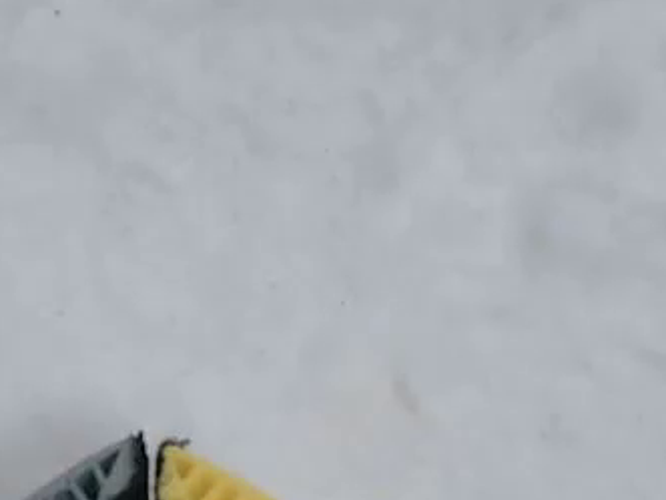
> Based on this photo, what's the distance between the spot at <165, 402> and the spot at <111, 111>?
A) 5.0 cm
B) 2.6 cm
A)
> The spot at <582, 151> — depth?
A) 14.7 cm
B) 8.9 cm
A)
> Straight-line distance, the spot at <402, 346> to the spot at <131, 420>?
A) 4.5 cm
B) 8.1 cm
A)
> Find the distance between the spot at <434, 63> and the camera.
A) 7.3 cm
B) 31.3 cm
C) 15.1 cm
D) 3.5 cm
C)
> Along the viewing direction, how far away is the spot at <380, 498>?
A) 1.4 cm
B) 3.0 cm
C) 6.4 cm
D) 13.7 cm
D)
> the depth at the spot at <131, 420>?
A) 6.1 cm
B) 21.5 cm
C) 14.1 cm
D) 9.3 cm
C)
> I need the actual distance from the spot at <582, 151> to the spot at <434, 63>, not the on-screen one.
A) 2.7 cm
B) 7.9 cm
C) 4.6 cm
A)
